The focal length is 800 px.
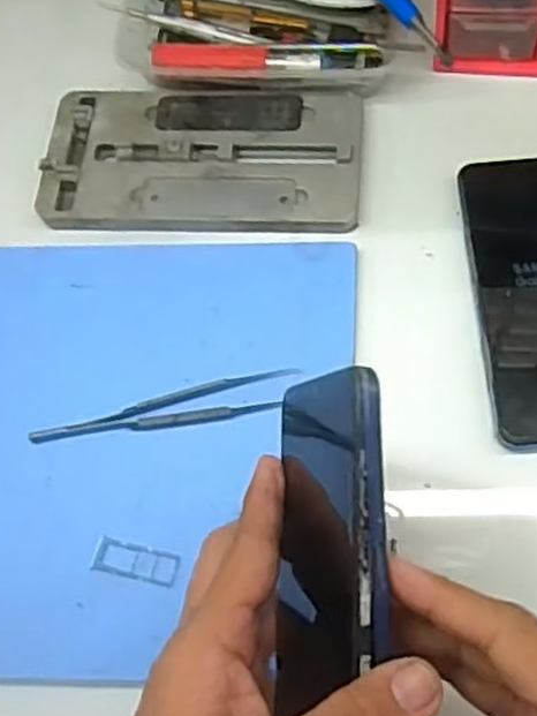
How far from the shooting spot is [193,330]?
421 millimetres

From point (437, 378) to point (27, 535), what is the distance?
0.695ft

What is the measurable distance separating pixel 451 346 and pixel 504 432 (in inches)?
2.12

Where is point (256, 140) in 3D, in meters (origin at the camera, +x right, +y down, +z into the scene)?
(-0.006, -0.124, 0.458)

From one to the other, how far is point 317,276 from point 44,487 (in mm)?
173

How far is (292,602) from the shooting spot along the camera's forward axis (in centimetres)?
33.3

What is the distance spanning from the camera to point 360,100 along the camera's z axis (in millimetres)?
461

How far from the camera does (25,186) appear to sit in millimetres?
485

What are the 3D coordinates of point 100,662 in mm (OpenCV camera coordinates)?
(-73, 134, 363)

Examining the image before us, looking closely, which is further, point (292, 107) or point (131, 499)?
point (292, 107)

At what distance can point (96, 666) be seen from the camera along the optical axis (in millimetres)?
364

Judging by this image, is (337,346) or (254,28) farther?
(254,28)

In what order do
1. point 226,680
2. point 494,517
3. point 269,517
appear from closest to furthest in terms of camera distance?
1. point 226,680
2. point 269,517
3. point 494,517

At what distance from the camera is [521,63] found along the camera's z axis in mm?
465

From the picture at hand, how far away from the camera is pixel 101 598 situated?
0.375 m

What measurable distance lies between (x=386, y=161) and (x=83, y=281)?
180 millimetres

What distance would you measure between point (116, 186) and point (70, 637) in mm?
237

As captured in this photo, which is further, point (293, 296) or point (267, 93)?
point (267, 93)

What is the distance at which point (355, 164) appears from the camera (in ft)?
1.455

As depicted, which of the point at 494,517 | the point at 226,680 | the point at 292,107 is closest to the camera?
the point at 226,680

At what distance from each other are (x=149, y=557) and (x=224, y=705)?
0.126 m

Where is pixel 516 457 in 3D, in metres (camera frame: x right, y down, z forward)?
(0.118, 0.047, 0.373)

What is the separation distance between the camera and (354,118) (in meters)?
0.455
